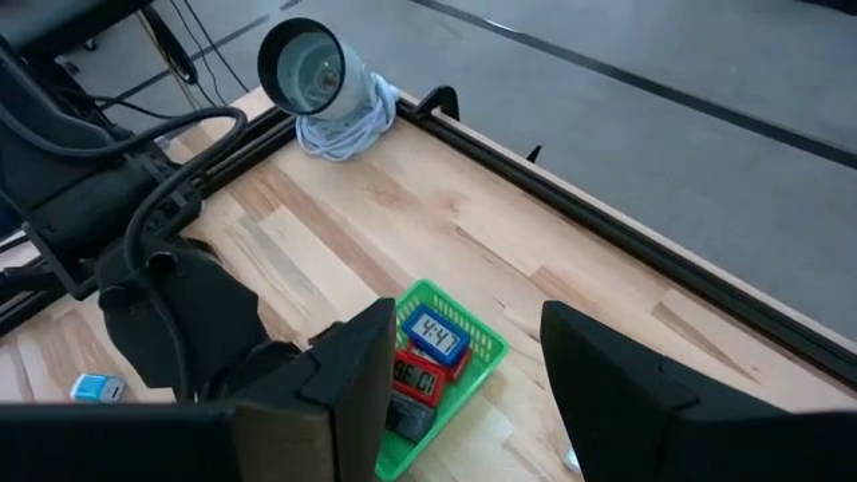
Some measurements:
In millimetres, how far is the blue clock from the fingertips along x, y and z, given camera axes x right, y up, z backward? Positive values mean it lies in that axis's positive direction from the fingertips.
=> (-5, -70, -323)
